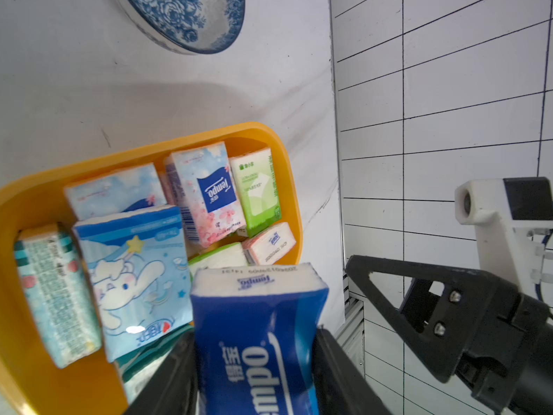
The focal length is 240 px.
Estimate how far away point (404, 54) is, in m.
0.404
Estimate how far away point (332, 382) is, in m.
0.070
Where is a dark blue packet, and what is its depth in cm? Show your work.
Pixel: (258, 308)
Edge pixels: (195, 339), (314, 339)
Size in the image = 314 - 195 = 119 px
Real size ≈ 4.1 cm
Distance from the camera = focal length * real size / size in the image = 240 * 4.1 / 119 = 8.3 cm
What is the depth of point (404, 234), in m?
0.461
